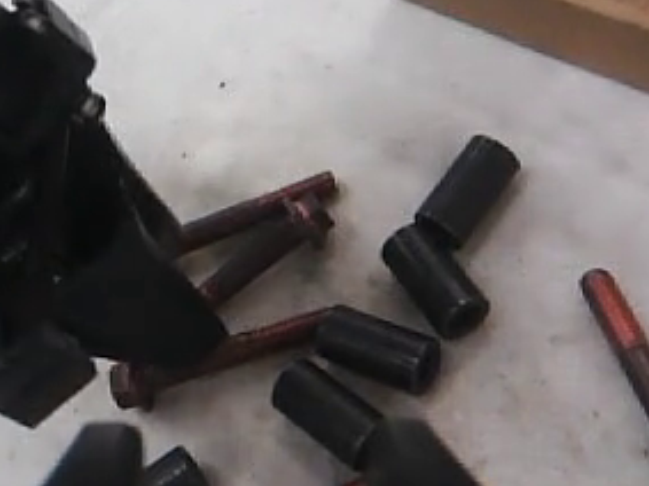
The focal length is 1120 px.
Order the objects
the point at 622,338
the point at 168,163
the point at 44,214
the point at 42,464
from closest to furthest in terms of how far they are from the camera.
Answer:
the point at 44,214, the point at 622,338, the point at 42,464, the point at 168,163

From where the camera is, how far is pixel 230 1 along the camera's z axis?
1.445 feet

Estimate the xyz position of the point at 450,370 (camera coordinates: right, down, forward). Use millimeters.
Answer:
(38, 38, 343)

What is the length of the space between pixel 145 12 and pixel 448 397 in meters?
0.21

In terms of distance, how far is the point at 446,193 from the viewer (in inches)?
13.79

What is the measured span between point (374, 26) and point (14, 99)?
0.19 m

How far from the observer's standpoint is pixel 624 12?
337 millimetres

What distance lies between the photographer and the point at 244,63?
0.42 metres

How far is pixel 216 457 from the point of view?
0.35m

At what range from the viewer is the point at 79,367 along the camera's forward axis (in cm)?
23.7

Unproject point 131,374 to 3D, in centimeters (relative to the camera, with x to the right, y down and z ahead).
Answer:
(-6.1, 4.2, 35.5)

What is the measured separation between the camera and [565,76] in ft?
1.25

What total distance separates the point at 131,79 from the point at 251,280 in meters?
0.11

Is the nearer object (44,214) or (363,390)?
(44,214)

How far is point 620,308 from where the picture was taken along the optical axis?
1.073ft

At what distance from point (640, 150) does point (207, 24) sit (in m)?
0.17

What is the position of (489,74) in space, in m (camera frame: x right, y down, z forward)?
(0.057, -0.058, 0.390)

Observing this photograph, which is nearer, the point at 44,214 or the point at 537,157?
the point at 44,214

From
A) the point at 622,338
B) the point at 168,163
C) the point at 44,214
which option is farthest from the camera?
the point at 168,163

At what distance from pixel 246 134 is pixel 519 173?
101 mm

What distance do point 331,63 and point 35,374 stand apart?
0.21 meters

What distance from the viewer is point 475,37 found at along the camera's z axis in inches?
15.70

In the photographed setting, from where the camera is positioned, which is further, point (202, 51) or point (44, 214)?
point (202, 51)
